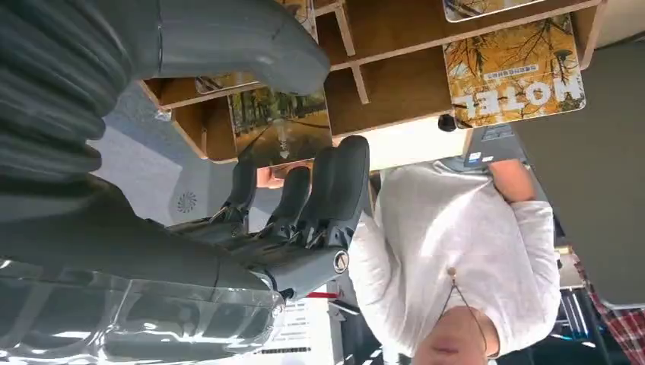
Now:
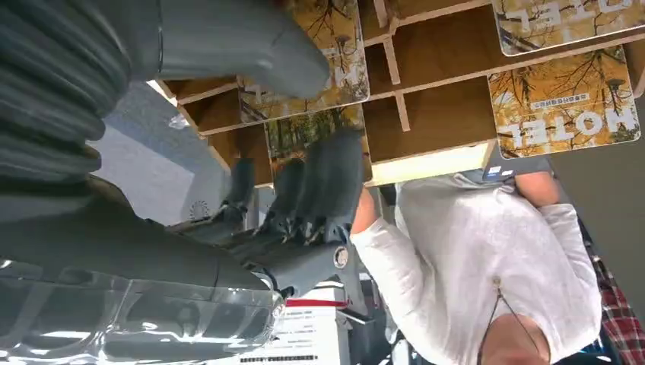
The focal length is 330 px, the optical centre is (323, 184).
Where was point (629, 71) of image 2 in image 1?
[575, 41]
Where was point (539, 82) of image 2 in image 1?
[492, 53]
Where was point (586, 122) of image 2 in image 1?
[535, 93]
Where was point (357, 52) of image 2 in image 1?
[308, 21]
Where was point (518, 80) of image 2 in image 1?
[472, 51]
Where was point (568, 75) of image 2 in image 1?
[519, 47]
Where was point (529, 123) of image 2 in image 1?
[482, 94]
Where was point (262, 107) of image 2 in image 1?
[217, 77]
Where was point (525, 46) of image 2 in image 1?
[468, 12]
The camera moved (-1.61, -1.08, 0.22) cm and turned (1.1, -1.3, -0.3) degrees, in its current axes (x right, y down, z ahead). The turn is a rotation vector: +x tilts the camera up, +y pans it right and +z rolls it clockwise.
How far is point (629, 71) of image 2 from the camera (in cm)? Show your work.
Match in image 1: (575, 41)
Lens distortion: small
Corrected for the turn = (575, 41) rotated by (-1.1, 1.3, 0.3) degrees = (586, 47)
Shift in x = 586 - 629 = -43 px
Pixels from centre = 586 - 323 = 263 px
Depth = (focal length * move right - pixels from centre * move ahead) / shift = (330 * (-1.61) - 263 * 0.22) / (-43) = (-531.3 - 57.86) / (-43) = -589.16 / (-43) = 13.7 cm
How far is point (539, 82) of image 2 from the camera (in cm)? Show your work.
Match in image 1: (492, 53)
Lens distortion: small
Corrected for the turn = (492, 53) rotated by (-1.1, 1.3, 0.3) degrees = (501, 60)
Shift in x = 501 - 539 = -38 px
Pixels from centre = 501 - 323 = 178 px
Depth = (focal length * move right - pixels from centre * move ahead) / shift = (330 * (-1.61) - 178 * 0.22) / (-38) = (-531.3 - 39.16) / (-38) = -570.46 / (-38) = 15.0 cm
